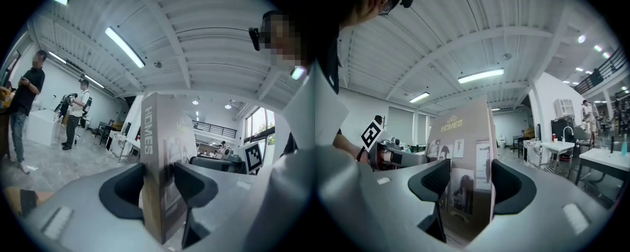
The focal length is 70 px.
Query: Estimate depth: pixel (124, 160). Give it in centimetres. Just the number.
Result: 225
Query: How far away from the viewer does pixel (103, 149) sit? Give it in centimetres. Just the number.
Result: 235
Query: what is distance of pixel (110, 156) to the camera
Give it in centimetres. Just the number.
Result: 202
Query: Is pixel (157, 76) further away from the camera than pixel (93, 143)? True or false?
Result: false
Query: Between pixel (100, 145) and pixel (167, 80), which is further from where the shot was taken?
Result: pixel (100, 145)
